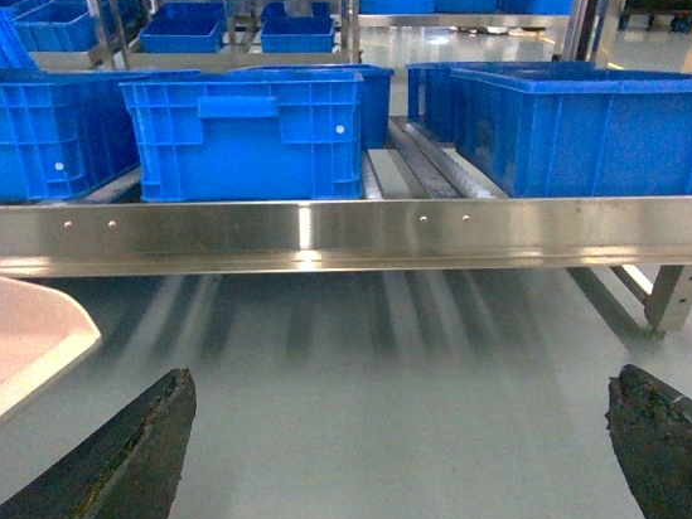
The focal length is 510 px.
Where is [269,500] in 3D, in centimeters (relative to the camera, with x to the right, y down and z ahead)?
(-10.9, 34.2, 70.3)

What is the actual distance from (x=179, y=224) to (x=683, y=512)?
65.7cm

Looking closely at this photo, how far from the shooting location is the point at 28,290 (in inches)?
12.33

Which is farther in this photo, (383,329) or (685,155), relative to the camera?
(383,329)

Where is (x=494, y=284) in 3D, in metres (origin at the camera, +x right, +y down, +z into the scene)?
(0.348, 0.058, 1.176)

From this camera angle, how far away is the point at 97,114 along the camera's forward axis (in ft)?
2.69

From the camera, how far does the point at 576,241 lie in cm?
70.4

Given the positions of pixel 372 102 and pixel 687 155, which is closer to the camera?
pixel 687 155

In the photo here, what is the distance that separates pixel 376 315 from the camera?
107.4 cm

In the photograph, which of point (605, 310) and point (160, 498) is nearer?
point (160, 498)

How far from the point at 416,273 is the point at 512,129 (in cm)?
53.4

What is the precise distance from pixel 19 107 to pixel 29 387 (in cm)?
57.3

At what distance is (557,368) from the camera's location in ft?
3.04

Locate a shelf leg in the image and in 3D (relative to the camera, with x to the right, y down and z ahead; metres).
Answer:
(669,295), at (0.613, 0.068, 0.943)

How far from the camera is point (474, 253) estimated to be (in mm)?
709

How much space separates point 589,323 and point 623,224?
1.362ft

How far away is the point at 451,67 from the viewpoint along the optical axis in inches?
42.52

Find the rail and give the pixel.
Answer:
[317,231]

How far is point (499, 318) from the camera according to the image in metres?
1.06
